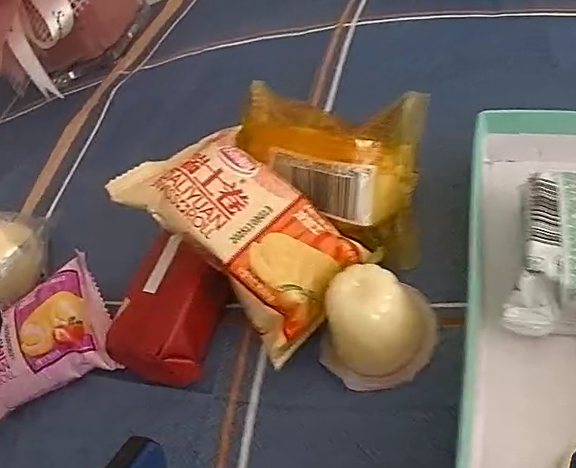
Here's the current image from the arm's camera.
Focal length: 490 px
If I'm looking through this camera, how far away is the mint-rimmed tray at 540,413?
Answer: about 0.143 meters
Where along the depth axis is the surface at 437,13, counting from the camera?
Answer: about 0.310 meters
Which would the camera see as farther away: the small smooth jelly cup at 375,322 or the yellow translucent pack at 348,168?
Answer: the yellow translucent pack
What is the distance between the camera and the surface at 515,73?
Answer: about 0.249 meters
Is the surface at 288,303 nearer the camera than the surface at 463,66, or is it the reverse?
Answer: the surface at 288,303
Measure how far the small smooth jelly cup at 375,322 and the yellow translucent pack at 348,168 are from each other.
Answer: about 0.062 meters
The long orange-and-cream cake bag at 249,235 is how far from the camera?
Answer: about 0.178 meters
